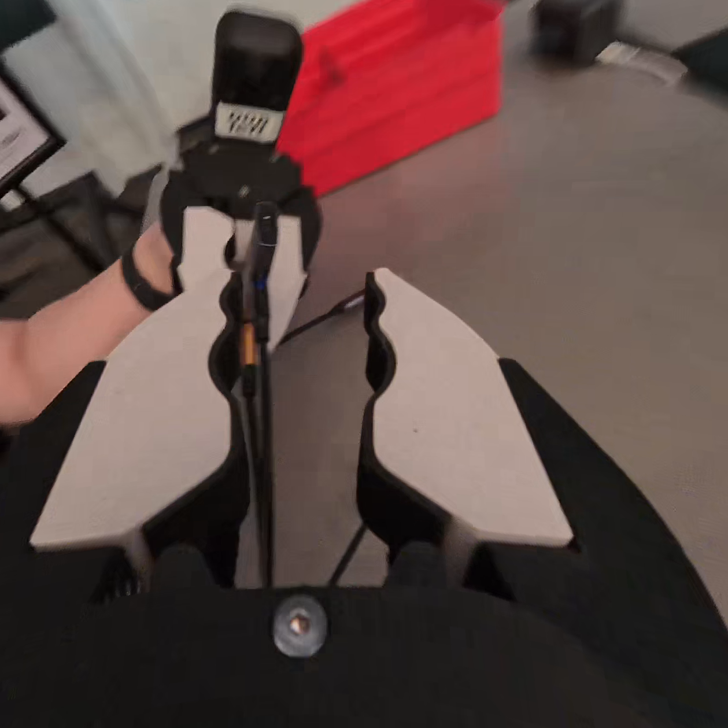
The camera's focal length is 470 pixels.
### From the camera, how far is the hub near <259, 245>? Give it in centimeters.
16.3

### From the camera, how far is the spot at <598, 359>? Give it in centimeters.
30.0

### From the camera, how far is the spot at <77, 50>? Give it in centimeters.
194.4

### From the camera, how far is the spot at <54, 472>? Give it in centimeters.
6.9

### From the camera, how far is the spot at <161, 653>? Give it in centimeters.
5.0

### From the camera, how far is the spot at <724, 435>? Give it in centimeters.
26.2

